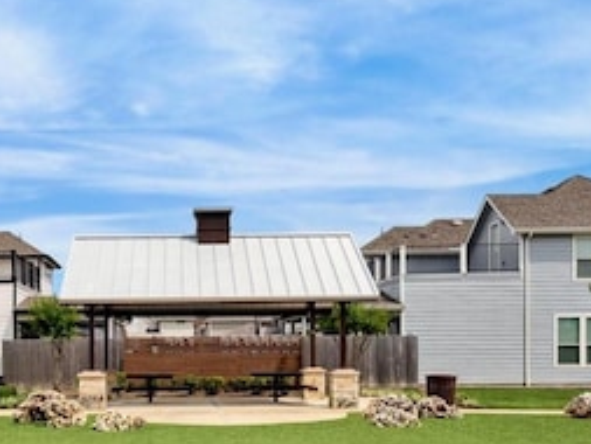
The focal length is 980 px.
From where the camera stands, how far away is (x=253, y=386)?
91.9 feet

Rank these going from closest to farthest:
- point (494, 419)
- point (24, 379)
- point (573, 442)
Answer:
point (573, 442) < point (494, 419) < point (24, 379)

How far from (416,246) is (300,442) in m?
33.0

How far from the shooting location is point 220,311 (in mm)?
28302

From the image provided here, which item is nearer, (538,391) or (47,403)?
(47,403)

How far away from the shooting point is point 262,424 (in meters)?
19.6

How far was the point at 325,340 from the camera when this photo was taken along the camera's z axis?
32.8 m

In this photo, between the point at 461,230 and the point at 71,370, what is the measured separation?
85.4 feet

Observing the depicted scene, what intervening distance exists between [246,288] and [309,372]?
3.07 m

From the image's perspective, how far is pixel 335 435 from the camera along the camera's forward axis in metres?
17.3

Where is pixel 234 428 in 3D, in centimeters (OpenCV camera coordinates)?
(-116, 396, 1859)

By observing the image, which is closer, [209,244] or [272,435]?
[272,435]

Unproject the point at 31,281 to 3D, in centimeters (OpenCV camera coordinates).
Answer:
(-1206, 270, 4364)

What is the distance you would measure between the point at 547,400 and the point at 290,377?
278 inches

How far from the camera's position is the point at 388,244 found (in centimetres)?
5101

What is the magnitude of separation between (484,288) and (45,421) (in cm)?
2082

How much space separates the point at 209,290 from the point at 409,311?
13.4 metres

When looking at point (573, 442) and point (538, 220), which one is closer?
point (573, 442)

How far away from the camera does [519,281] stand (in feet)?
120

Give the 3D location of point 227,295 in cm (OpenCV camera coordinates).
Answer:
(-170, 184, 2439)

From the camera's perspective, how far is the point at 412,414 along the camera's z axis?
65.5 feet

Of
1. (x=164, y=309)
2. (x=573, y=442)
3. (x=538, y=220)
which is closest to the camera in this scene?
(x=573, y=442)

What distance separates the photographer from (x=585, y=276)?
3694cm
